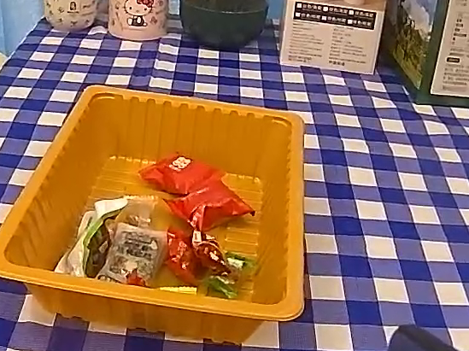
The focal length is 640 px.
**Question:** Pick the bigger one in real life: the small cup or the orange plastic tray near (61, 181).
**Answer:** the orange plastic tray

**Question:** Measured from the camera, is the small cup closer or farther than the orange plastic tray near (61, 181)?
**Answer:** farther

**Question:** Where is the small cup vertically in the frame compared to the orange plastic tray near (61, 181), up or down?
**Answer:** up

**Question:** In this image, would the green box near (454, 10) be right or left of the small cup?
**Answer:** right

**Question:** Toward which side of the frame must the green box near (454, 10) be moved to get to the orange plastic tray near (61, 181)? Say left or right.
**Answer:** left

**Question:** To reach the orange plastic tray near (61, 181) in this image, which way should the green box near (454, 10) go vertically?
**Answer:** down

